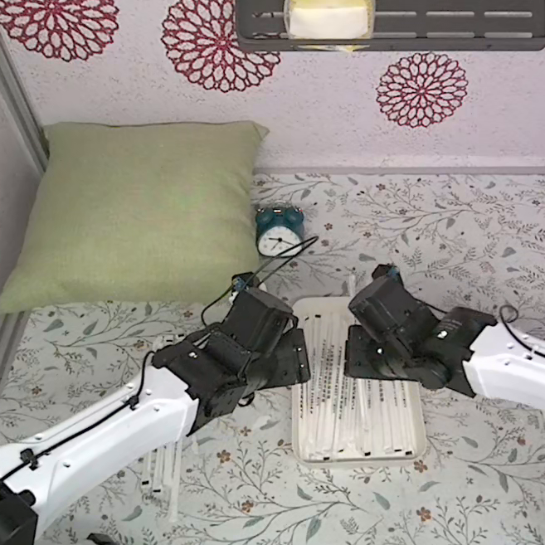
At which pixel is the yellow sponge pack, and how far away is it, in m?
(319, 9), 0.921 m
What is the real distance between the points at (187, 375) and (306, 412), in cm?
36.3
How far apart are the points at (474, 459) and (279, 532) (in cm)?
29.1
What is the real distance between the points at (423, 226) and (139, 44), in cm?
60.0
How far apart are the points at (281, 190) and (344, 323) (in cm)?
33.2
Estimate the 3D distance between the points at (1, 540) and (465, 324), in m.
0.437
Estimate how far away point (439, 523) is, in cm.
82.2
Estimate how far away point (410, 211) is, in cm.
118.0
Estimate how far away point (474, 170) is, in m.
1.264
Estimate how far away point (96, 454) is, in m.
0.492
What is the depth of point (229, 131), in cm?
116.4
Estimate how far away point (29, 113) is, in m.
1.144
